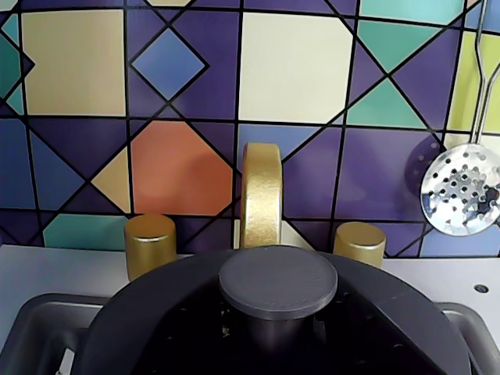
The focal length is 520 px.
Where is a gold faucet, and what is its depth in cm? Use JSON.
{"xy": [261, 196], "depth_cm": 20.4}
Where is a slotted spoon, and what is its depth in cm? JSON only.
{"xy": [462, 188], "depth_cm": 27.7}
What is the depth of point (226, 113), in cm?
27.1
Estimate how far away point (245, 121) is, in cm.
27.3
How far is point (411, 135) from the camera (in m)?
0.281
